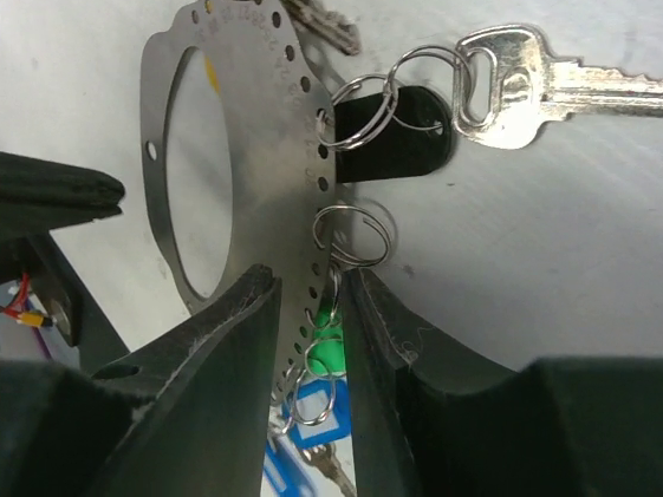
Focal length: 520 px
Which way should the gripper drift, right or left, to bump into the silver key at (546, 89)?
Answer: right
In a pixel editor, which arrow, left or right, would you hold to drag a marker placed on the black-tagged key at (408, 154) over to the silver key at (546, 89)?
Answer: right
